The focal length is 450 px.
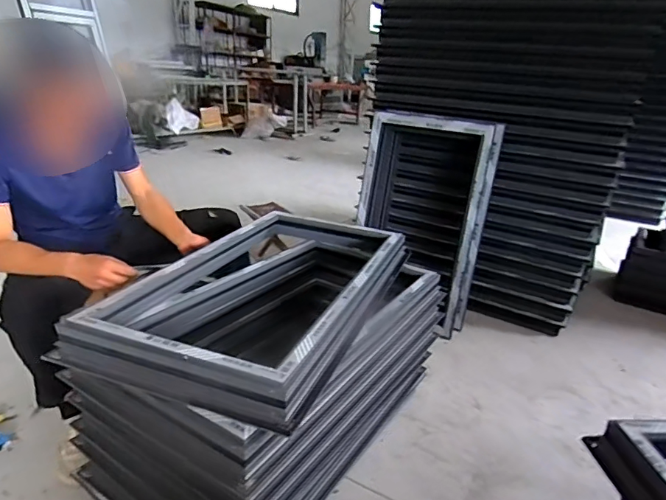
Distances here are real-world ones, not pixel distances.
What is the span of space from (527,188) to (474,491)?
1277 millimetres

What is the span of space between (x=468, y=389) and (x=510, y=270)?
0.657 metres

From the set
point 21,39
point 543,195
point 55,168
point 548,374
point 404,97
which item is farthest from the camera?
point 404,97

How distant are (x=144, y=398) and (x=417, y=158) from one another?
5.106ft

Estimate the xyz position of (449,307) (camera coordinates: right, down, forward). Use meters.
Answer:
(0.521, 0.253, 1.985)

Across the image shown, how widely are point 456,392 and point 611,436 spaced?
81.5 centimetres

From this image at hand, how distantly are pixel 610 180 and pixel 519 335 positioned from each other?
759 millimetres

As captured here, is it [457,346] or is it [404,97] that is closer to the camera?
[457,346]

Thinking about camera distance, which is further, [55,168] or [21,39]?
[55,168]

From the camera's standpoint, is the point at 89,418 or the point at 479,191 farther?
the point at 479,191

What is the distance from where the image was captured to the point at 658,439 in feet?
2.631

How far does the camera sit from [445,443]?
1376 mm

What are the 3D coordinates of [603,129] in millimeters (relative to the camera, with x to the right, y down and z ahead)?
(1150, -512, 1864)

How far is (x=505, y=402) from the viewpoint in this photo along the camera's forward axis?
5.127 ft

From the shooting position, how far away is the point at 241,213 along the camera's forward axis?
8.601 feet

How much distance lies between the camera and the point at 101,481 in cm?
112.2

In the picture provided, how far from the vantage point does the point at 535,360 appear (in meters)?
1.787

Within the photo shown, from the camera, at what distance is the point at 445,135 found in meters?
1.883

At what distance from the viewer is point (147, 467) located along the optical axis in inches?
37.36

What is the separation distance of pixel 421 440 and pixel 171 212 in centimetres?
106.0

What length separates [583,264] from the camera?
197.7 cm

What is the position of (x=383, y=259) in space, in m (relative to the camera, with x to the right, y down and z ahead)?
(0.149, 0.027, 1.311)

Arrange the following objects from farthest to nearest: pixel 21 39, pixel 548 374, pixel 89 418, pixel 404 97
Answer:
pixel 404 97, pixel 548 374, pixel 21 39, pixel 89 418
